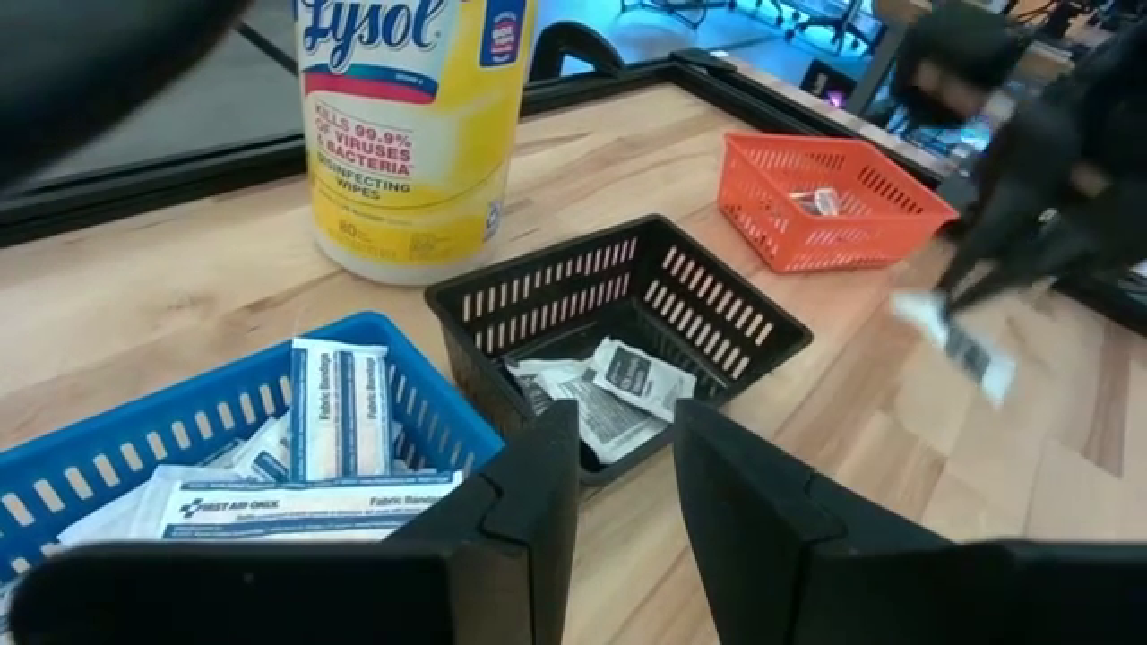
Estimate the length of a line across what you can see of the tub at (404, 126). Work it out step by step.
Real size ≈ 10.1 cm
Edge pixels: (307, 143), (511, 143)
Apparent size = 511 − 307 = 204 px
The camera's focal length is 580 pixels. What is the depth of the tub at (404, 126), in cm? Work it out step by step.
Depth = focal length × real size ÷ apparent size = 580 × 10.1 ÷ 204 = 28.7 cm
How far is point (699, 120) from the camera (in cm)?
61.3
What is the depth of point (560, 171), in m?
0.470
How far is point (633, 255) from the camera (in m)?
0.342
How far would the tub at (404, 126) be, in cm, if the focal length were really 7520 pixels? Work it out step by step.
Depth = focal length × real size ÷ apparent size = 7520 × 10.1 ÷ 204 = 372.3 cm
